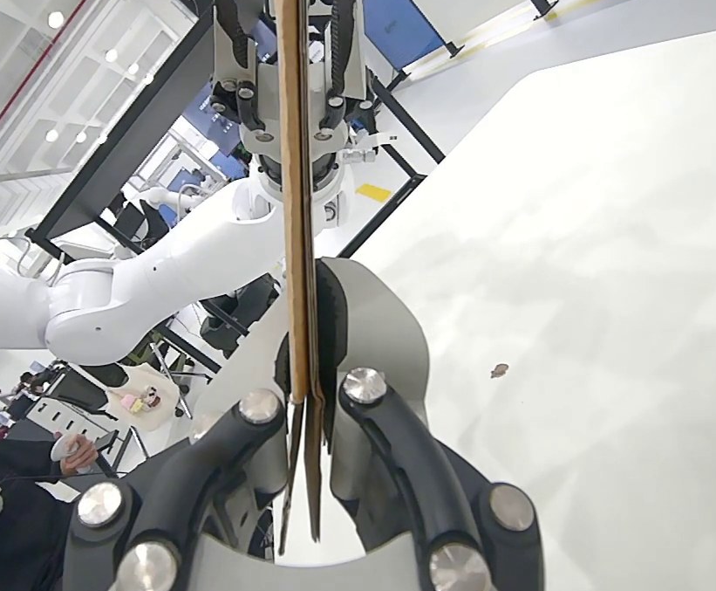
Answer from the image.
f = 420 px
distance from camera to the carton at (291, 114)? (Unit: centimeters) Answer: The depth is 8 cm.
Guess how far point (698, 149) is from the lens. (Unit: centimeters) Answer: That's 31 cm.
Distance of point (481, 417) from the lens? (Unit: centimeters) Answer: I'd estimate 30 cm.
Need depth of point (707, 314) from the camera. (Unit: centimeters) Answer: 24 cm or so.
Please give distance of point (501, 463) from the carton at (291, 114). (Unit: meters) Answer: Estimated: 0.25 m.
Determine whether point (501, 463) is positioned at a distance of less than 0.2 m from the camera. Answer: No.
